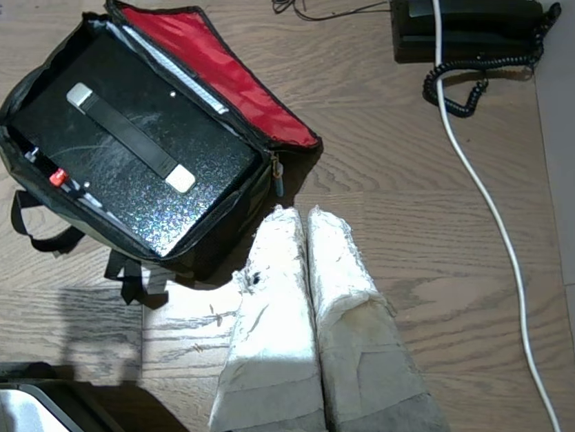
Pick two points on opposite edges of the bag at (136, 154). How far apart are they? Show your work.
Real size ~ 42.7 cm
Edge pixels: (45, 251), (233, 53)
Apparent size = sqrt((233 - 45)**2 + (251 - 53)**2) = 273 px
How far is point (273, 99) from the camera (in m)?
0.70
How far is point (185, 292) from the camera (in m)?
0.65
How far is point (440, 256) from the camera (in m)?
0.65
